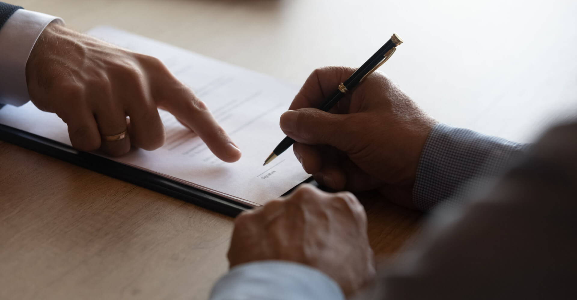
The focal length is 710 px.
**How much jaw opening does the gold pen clip at (386, 55) require, in mm? No need to be exact. Answer in JSON.**
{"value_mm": 4}

**Could you estimate how far the black ballpoint pen at (348, 86) is from the camera, in mm? No need to be exact. Answer in JSON.**
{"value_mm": 500}

**Which of the two, the black ballpoint pen at (348, 86) or the gold pen clip at (386, 55), is bigger when measured along its longest axis? Answer in JSON.**
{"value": "black ballpoint pen"}

